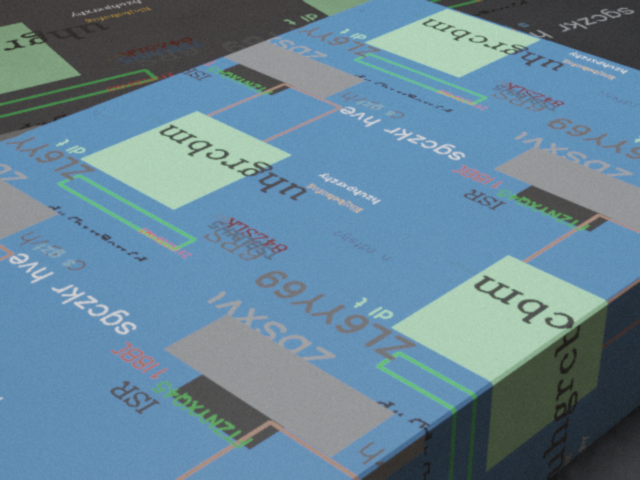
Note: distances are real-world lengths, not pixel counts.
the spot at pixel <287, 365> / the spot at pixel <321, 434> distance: 0.028 m
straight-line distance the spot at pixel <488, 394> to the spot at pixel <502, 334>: 0.022 m
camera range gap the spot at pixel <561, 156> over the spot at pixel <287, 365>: 0.095 m
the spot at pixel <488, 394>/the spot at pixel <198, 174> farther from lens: The spot at pixel <198, 174>
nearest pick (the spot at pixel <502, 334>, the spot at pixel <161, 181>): The spot at pixel <502, 334>
